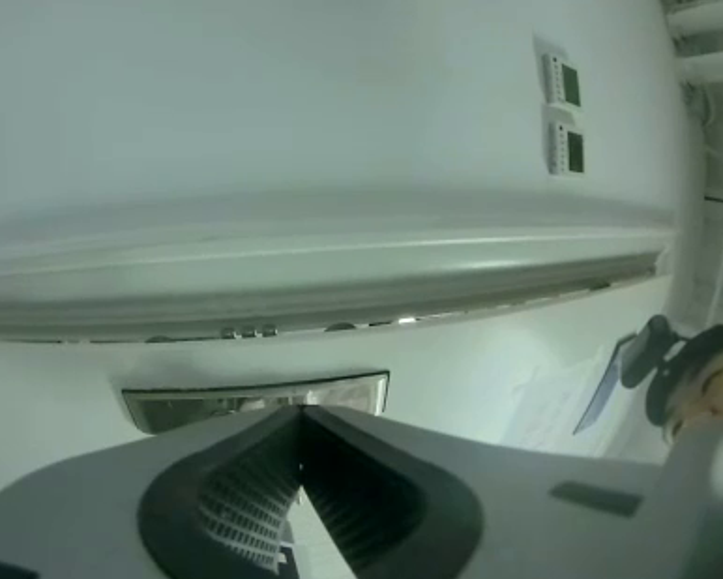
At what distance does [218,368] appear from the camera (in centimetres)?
29.0

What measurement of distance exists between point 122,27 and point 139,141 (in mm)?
144

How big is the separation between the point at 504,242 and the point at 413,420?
0.29 meters

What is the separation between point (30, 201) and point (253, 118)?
300 mm

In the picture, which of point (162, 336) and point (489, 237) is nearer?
point (162, 336)

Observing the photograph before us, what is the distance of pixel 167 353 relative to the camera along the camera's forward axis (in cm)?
26.5

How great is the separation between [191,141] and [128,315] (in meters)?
0.21

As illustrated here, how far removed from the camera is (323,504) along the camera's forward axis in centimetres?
10.0

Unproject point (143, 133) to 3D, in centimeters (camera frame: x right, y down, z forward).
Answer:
(-22.4, -16.7, 21.3)

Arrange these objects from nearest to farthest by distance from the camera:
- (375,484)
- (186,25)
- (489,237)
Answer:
(375,484) < (186,25) < (489,237)

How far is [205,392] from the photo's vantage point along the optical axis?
0.29m

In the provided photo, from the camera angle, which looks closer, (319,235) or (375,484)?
(375,484)

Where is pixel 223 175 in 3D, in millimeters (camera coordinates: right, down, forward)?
(-142, -122, 258)

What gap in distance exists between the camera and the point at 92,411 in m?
0.26

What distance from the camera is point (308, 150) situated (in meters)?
0.28

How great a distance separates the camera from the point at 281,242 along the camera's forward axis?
29.3 cm

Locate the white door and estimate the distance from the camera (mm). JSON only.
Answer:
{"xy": [255, 64], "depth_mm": 229}

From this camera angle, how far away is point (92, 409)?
0.835ft
